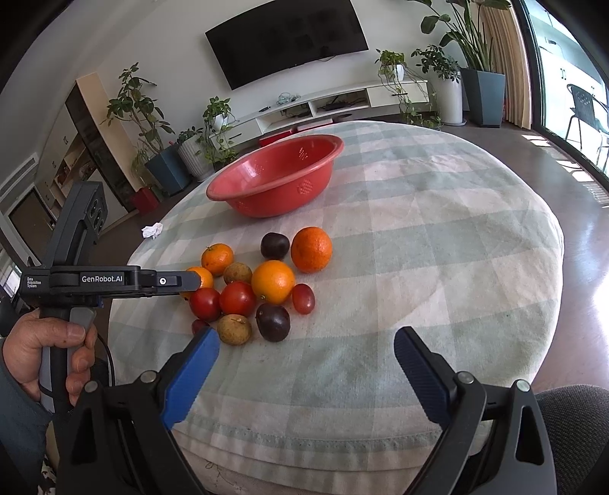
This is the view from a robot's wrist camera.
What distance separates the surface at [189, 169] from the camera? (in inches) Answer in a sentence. The surface at [189, 169] sits 83.8 in from the camera.
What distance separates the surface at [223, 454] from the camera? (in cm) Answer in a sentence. The depth of the surface at [223, 454] is 11.3 cm.
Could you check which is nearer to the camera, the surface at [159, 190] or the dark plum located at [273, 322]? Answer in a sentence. Between the surface at [159, 190] and the dark plum located at [273, 322], the one that comes first in depth is the dark plum located at [273, 322].
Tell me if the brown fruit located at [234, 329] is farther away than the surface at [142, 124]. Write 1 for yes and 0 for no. 0
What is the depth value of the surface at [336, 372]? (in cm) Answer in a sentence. From the lens, the surface at [336, 372] is about 14.2 cm away.
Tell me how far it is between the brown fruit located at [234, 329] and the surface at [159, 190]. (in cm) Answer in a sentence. The estimated distance from the surface at [159, 190] to the brown fruit located at [234, 329] is 305.3 cm.
